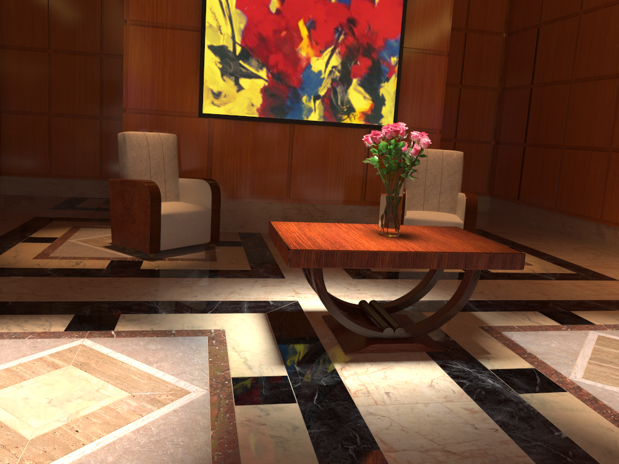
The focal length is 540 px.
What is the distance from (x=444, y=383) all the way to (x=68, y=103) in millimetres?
6285

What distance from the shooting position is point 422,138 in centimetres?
267

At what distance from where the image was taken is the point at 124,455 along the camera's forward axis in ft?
5.58

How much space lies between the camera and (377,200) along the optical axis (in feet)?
18.6

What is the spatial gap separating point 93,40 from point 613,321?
6.52m

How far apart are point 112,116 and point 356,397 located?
5979 millimetres

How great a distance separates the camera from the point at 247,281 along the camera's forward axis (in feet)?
12.2

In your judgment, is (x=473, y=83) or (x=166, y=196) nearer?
(x=166, y=196)

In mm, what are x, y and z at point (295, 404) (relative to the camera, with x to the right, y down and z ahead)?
(-53, 755, 2086)

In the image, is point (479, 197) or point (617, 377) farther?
point (479, 197)

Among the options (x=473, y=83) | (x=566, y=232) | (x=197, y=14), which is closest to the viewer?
(x=197, y=14)

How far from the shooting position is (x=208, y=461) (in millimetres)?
1694

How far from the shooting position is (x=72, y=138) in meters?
7.01

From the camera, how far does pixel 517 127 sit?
7.63 m

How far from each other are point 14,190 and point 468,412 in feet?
22.1

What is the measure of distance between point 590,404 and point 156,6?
4613 millimetres

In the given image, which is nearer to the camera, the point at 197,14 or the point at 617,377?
the point at 617,377

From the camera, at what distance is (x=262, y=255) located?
4506 mm

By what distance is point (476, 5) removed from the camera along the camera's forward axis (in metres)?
7.80

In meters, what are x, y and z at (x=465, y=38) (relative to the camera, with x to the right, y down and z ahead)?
(2.29, -2.53, 7.88)

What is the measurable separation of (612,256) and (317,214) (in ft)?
9.94

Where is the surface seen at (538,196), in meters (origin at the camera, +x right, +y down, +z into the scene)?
(3.04, -0.19, 7.12)

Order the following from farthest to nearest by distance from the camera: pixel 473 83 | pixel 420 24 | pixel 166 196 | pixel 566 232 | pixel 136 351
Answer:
pixel 473 83, pixel 566 232, pixel 420 24, pixel 166 196, pixel 136 351
